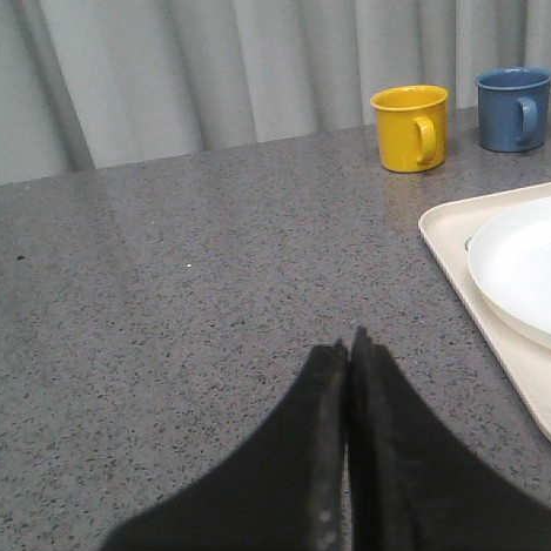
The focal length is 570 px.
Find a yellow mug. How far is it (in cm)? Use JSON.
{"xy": [412, 114], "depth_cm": 54.6}
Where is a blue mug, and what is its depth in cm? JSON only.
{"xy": [513, 94], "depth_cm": 56.0}
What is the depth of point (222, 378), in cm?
34.3
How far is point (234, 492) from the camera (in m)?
0.067
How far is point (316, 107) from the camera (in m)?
0.728
